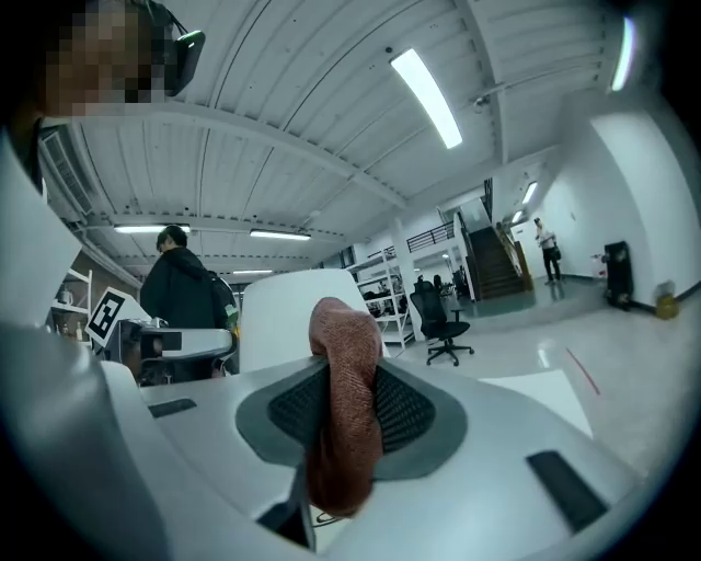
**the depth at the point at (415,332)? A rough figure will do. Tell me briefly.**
Around 10 feet.

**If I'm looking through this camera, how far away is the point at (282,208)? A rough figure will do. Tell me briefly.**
It's roughly 9 feet from the lens.

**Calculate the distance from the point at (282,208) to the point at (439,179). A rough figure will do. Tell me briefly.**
approx 10 feet

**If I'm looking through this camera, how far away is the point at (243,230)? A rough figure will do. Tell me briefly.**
That's 9 feet.

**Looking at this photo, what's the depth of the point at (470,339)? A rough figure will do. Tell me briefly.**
Around 7 feet.

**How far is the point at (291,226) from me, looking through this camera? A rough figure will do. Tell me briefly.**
Somewhere near 12 feet.

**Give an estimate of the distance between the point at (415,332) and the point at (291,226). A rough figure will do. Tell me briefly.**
About 11 feet.

